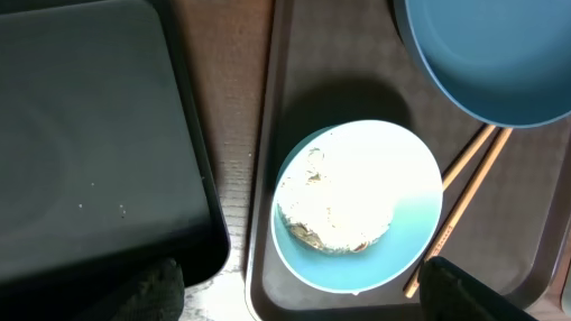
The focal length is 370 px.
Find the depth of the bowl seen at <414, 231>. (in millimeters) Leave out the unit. 263
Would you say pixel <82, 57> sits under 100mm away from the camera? Nope
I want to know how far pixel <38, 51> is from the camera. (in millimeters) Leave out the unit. 213
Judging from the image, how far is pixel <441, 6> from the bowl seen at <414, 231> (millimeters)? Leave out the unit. 167
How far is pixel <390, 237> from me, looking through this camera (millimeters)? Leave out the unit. 275
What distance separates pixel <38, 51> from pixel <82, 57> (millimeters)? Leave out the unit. 23
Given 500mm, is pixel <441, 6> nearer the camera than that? Yep
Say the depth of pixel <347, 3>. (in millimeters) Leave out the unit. 245
